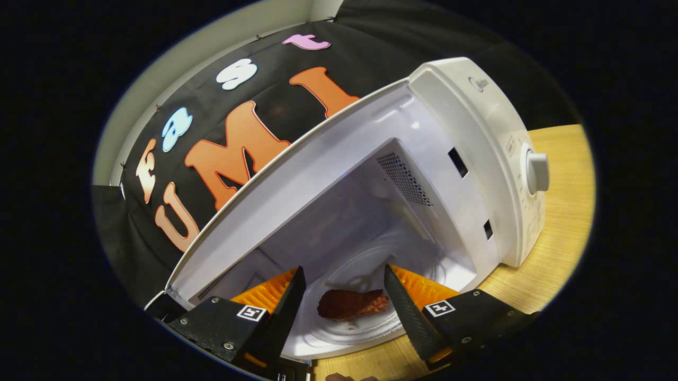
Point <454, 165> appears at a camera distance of 9.4 cm.
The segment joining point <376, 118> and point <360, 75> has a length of 63.3 cm.
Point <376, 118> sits 8.0 cm from the camera.
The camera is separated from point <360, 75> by 49.1 cm.
